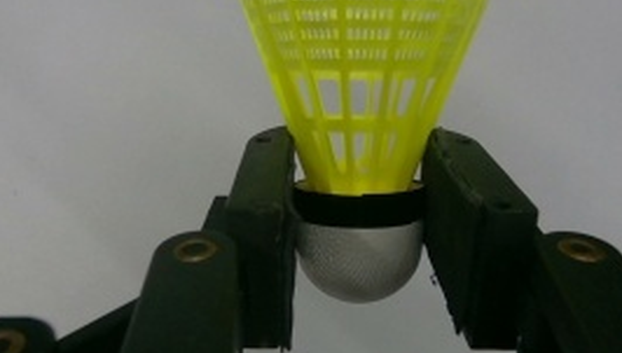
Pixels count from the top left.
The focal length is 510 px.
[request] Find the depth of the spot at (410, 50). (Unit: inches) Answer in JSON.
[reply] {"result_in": 3.1}
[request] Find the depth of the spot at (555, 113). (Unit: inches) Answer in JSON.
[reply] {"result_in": 8.9}
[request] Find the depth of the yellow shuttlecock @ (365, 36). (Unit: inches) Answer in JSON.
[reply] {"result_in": 3.1}
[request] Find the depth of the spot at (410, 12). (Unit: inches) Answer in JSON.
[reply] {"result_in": 3.0}
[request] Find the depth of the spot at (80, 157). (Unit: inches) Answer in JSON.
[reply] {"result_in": 7.8}
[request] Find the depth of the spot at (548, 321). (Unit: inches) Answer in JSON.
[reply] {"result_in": 2.5}
